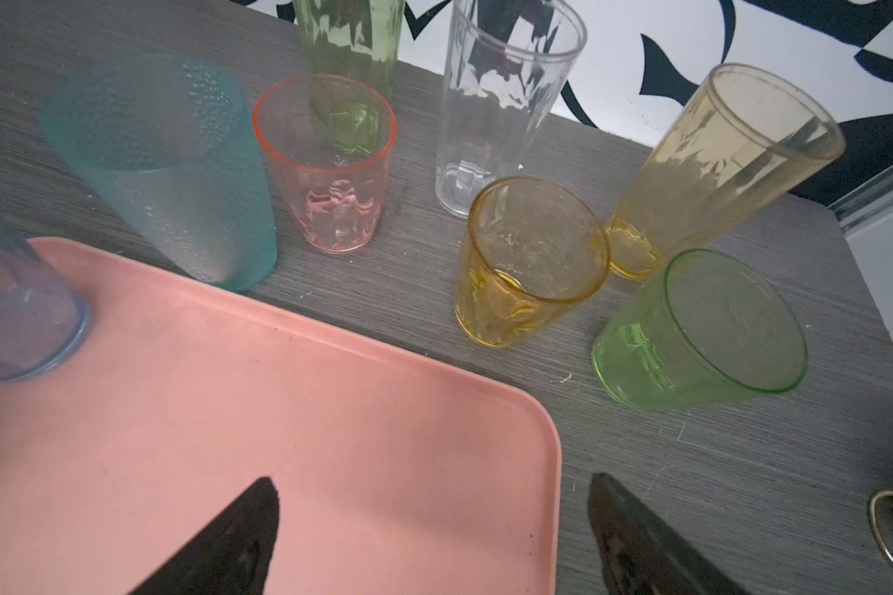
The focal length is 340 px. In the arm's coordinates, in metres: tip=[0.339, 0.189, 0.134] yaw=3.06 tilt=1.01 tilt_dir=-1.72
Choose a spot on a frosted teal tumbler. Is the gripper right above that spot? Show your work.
Frosted teal tumbler: at (147, 124)
Where the gripper would land: (408, 500)
Gap right in the picture: about -0.155 m
Gap up in the picture: about 0.167 m
Picture right, in the arm's axes = (cos(yaw), sin(yaw)) = (cos(3.06), sin(3.06)) = (-0.997, 0.082)
Picture up, in the arm's axes = (-sin(yaw), cos(yaw)) = (-0.082, -0.997)
Move = gap right * picture right + gap up * picture up = -0.155 * (-0.997, 0.082) + 0.167 * (-0.082, -0.997) = (0.141, -0.179) m
New position = tip + move = (0.339, 0.189) + (0.141, -0.179) = (0.480, 0.010) m
Distance to move = sqrt(0.141^2 + (-0.179)^2) = 0.228 m
Lined up (within 0.02 m)? 0.228 >= 0.02, so no
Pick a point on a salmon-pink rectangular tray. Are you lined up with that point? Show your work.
Salmon-pink rectangular tray: at (210, 391)
Where the gripper would land: (408, 500)
Gap right in the picture: about -0.124 m
Gap up in the picture: about 0.054 m
Picture right, in the arm's axes = (cos(yaw), sin(yaw)) = (cos(3.06), sin(3.06)) = (-0.997, 0.082)
Picture up, in the arm's axes = (-sin(yaw), cos(yaw)) = (-0.082, -0.997)
Move = gap right * picture right + gap up * picture up = -0.124 * (-0.997, 0.082) + 0.054 * (-0.082, -0.997) = (0.119, -0.064) m
New position = tip + move = (0.339, 0.189) + (0.119, -0.064) = (0.458, 0.125) m
Distance to move = sqrt(0.119^2 + (-0.064)^2) = 0.135 m
Lined up (within 0.02 m)? 0.135 >= 0.02, so no
